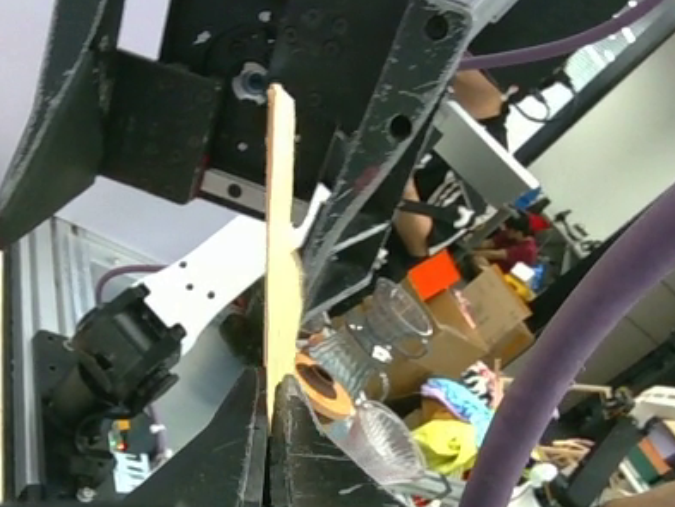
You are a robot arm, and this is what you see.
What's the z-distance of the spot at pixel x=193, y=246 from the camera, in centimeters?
~94.0 centimeters
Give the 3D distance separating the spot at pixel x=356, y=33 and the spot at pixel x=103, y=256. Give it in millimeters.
~681 millimeters
